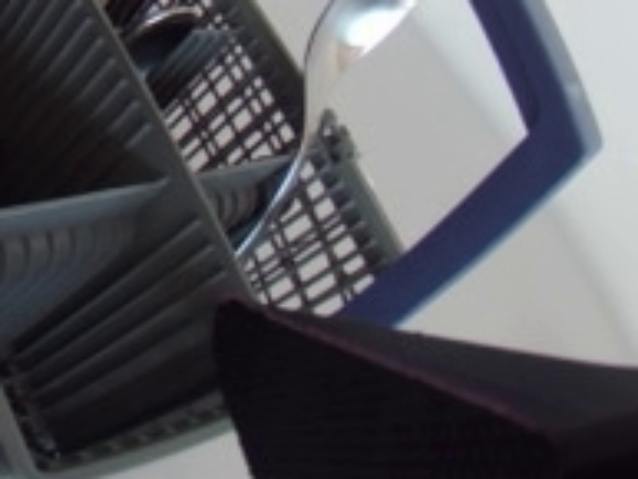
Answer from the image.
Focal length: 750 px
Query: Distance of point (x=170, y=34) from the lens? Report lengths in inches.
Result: That's 9.4 in.
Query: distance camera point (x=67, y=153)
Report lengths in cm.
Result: About 21.4 cm.
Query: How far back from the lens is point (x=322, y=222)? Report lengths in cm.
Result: Close to 25.1 cm.
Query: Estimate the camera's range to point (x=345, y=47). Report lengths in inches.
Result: I'd estimate 9.4 in.
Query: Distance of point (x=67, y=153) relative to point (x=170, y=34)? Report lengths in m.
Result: Looks like 0.055 m.
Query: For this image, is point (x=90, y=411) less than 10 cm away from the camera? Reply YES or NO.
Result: NO
